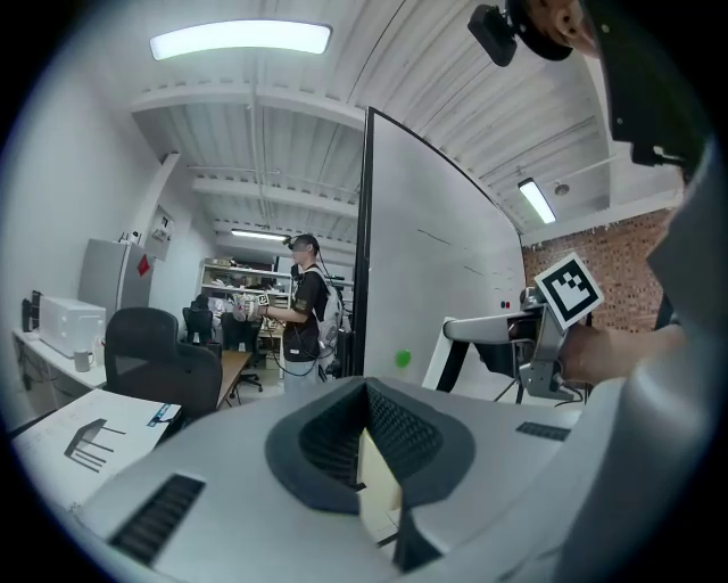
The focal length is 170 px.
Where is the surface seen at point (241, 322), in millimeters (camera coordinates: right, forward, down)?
(-1511, 1837, 396)

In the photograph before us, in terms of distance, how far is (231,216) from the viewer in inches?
122.86

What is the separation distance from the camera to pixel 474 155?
1591mm

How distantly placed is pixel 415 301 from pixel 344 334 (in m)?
0.166

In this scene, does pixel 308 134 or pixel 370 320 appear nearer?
pixel 370 320

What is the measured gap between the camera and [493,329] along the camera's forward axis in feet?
0.536

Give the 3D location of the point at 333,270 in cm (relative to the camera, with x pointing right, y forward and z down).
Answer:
(-74.4, 412.6, -49.7)

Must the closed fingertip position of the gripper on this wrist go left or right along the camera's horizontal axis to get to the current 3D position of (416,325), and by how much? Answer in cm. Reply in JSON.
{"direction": "right", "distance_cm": 9.9}

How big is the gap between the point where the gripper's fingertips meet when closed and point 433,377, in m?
0.148

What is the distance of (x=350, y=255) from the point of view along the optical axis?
429.2 cm

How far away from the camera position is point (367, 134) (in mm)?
334

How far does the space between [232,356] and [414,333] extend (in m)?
1.483

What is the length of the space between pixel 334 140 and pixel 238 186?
174.1 centimetres

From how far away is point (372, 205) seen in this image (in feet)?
1.024

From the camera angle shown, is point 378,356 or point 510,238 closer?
point 378,356

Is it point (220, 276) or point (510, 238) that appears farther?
point (220, 276)

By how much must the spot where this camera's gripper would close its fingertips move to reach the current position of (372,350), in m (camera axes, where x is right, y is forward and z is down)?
(0.006, 0.169, 0.047)

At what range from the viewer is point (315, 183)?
7.751ft

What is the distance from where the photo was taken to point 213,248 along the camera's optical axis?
335.2cm

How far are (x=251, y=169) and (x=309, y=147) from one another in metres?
1.001

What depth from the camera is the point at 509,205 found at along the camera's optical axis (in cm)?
236.3

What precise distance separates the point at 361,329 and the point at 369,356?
4.9 cm

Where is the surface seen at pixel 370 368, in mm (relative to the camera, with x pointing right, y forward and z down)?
(10, 273, 130)

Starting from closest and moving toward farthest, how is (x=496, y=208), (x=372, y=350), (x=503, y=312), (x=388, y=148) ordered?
(x=372, y=350) < (x=388, y=148) < (x=503, y=312) < (x=496, y=208)

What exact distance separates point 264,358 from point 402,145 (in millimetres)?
3382

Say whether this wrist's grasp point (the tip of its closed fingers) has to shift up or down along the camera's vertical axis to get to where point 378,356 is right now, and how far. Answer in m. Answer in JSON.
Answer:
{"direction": "down", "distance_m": 0.061}

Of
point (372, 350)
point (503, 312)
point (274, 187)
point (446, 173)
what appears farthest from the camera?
point (274, 187)
